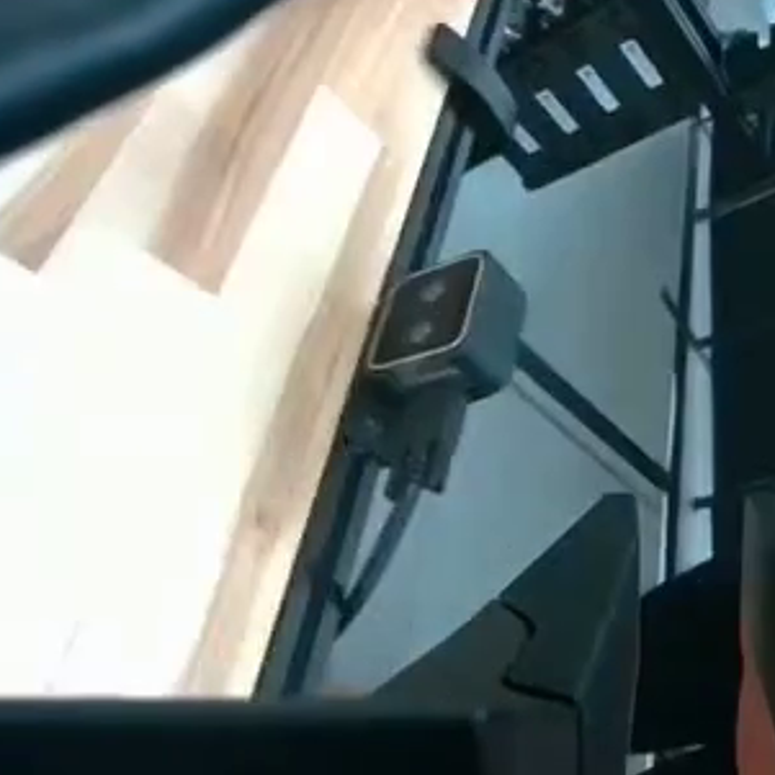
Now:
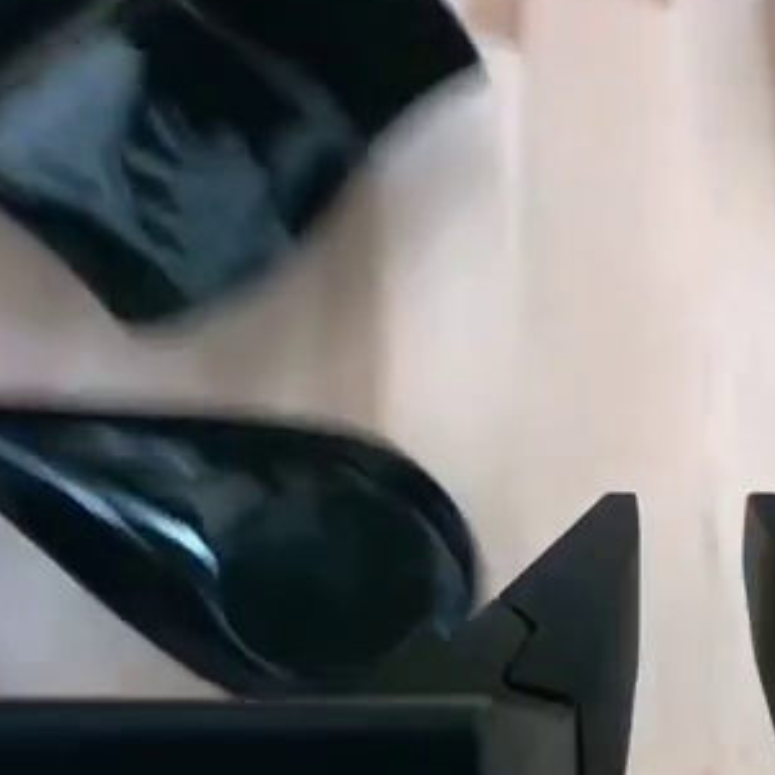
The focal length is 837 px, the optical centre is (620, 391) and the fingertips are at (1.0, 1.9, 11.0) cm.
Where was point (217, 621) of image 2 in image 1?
out of view
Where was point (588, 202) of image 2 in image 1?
[29, 427]
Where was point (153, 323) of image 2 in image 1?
out of view
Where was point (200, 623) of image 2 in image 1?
out of view
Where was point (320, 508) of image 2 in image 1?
out of view
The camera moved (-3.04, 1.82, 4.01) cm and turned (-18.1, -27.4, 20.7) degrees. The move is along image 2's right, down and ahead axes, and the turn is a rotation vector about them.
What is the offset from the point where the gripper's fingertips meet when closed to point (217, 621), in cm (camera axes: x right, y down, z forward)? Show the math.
Match in image 1: out of view, so can't triangulate
Depth ~ 13.8 cm
Right of the camera = (x - centre x) * depth / focal length = (217 - 620) * 13.8 / 837 = -6.6 cm
Down from the camera = (y - centre y) * depth / focal length = (621 - 391) * 13.8 / 837 = 3.8 cm
From the fingertips = (right, down, depth) - fingertips = (-6.6, 3.8, 13.8) - (1.0, 1.9, 11.0) = (-7.6, 1.9, 2.8) cm
Would closing now pinch that exact spot? no
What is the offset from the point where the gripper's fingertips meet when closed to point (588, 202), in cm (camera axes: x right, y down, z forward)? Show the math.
Match in image 1: (29, 427)
Lens distortion: small
Corrected for the turn = (29, 427) rotated by (18.1, 27.4, -20.7) degrees = (495, 285)
Disparity in x = 495 - 588 = -93 px
Pixels from centre = 495 - 620 = -125 px
Depth = (focal length * move right - pixels from centre * move ahead) / disparity = (837 * (-3.04) - (-125) * 4.01) / (-93) = (-2544.48 - (-501.25)) / (-93) = -2043.23 / (-93) = 22.0 cm
Right of the camera = (x - centre x) * depth / focal length = (588 - 620) * 22.0 / 837 = -0.8 cm
Down from the camera = (y - centre y) * depth / focal length = (202 - 391) * 22.0 / 837 = -5.0 cm
From the fingertips = (right, down, depth) - fingertips = (-0.8, -5.0, 22.0) - (1.0, 1.9, 11.0) = (-1.8, -6.9, 11.0) cm
Would closing now pinch that exact spot? no
